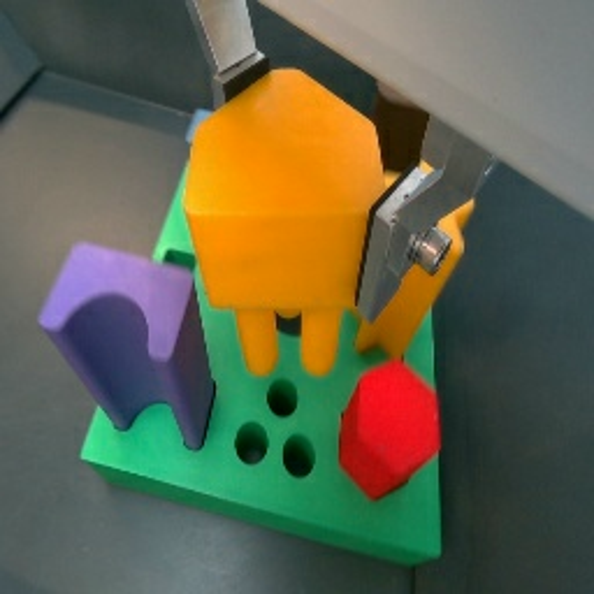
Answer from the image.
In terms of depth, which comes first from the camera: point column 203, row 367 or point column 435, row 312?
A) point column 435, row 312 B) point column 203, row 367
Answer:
B
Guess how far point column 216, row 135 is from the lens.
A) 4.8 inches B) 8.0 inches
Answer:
A
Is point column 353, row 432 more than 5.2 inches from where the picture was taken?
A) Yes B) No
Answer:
A
